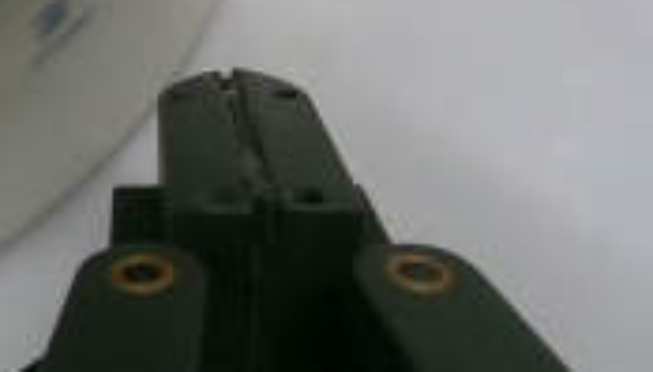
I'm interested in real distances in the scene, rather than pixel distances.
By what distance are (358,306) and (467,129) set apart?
0.242ft

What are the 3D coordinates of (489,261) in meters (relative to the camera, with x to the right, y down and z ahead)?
(0.024, 0.011, 0.132)

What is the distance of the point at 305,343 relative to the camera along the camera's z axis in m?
0.082

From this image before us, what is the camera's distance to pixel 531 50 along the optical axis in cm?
14.8

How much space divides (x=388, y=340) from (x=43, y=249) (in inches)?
2.99

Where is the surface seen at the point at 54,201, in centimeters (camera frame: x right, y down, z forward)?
(-4.0, 0.3, 11.6)

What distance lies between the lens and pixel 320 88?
0.465 feet

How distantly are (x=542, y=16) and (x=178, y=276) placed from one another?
102mm

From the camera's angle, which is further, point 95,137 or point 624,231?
point 624,231

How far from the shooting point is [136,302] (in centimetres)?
6.7

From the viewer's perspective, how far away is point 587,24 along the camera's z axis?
0.151 m

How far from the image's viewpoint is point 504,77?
0.477 ft

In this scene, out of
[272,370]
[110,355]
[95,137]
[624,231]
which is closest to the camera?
[110,355]

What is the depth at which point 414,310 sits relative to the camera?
6.9 centimetres

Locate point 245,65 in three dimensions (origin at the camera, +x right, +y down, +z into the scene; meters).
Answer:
(-0.014, -0.021, 0.142)

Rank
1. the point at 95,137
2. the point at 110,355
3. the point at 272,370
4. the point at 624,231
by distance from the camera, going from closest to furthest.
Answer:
the point at 110,355
the point at 272,370
the point at 95,137
the point at 624,231

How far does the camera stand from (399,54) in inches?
5.73

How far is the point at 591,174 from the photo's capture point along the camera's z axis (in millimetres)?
140

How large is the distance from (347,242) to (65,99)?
2.14 inches

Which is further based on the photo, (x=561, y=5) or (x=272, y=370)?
(x=561, y=5)

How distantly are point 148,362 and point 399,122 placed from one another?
0.285 feet
